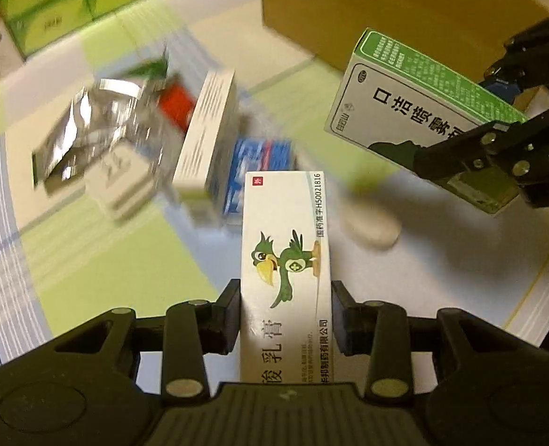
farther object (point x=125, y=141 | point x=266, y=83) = point x=266, y=83
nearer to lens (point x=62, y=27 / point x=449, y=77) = point x=449, y=77
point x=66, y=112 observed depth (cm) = 30.0
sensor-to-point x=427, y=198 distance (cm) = 30.9
